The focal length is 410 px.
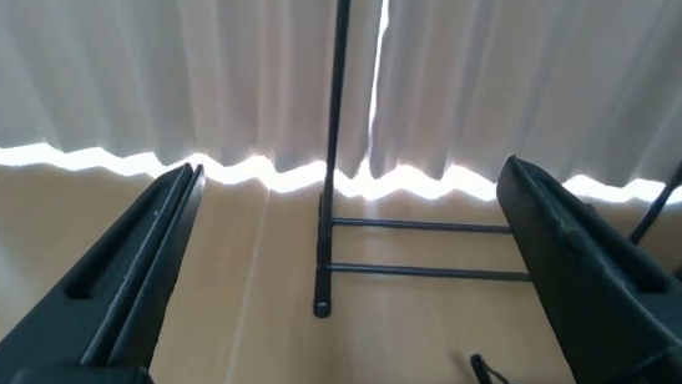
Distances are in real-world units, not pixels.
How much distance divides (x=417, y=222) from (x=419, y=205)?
111 mm

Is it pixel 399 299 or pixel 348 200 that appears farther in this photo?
pixel 348 200

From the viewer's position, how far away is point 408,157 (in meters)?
1.256

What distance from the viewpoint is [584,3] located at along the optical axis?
3.215 ft

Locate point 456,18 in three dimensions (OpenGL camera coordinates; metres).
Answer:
(0.277, 0.418, -0.993)

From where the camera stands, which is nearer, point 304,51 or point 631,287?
point 631,287

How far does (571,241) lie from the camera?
167 millimetres

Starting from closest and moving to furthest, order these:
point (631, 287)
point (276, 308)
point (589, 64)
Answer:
point (631, 287)
point (276, 308)
point (589, 64)

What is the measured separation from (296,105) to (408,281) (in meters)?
0.562

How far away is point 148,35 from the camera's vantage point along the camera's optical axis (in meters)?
1.022

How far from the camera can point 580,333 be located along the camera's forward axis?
0.154m

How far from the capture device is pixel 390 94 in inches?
43.82

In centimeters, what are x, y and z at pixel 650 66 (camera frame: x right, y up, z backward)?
(79.2, 32.2, -108.5)

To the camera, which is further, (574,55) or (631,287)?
(574,55)

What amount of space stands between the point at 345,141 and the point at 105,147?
76.4 cm

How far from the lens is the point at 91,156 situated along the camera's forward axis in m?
1.273

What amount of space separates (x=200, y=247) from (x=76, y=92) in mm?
593

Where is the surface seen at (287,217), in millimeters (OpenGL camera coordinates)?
(-151, -71, -1138)

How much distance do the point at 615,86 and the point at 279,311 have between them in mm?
1032

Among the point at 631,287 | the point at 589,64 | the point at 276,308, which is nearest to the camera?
the point at 631,287

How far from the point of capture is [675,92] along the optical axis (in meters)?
1.125

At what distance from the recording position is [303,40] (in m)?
1.035

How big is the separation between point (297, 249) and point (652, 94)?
3.393ft
